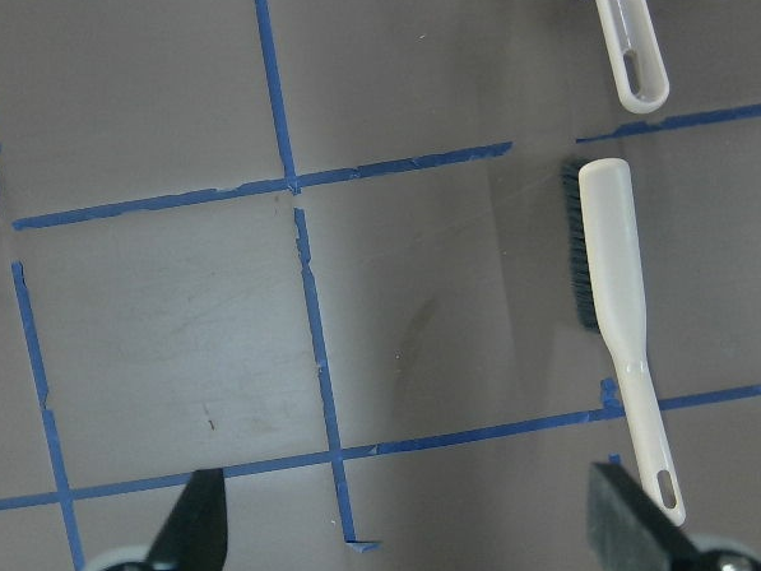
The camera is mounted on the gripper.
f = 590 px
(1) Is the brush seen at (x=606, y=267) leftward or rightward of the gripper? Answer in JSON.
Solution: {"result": "right"}
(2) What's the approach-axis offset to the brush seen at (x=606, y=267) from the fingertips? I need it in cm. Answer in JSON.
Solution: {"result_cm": 29.0}
